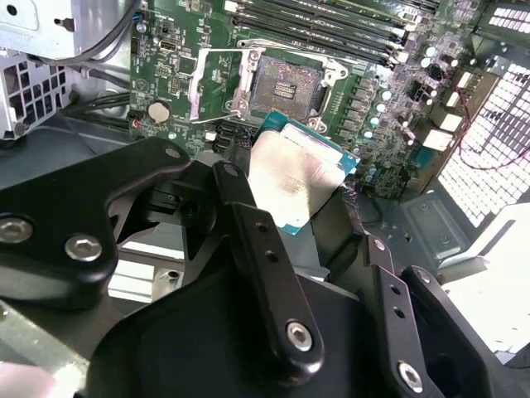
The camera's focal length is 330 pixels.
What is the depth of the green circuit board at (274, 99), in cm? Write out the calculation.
Physical size ≈ 27.4 cm
Edges: (131, 99), (417, 99)
Size in the image = 417 - 131 = 286 px
Depth = focal length × physical size / size in the image = 330 × 27.4 / 286 = 31.6 cm
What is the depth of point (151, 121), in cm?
32.9
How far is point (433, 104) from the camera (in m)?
0.311
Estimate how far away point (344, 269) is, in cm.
11.5
